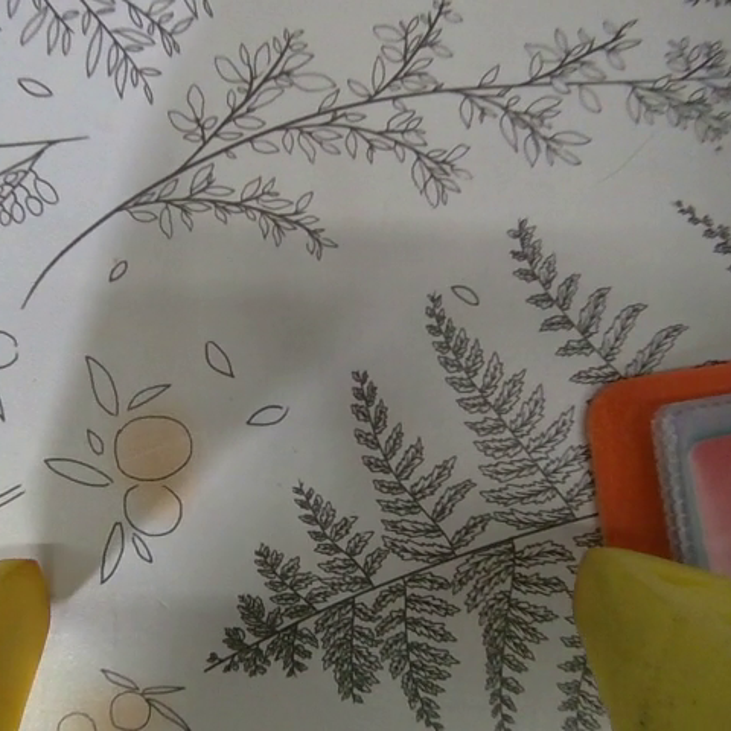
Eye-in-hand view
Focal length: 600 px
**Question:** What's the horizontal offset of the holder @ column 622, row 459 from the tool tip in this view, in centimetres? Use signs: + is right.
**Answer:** 5

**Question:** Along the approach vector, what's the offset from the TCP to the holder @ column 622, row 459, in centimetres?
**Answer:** 1

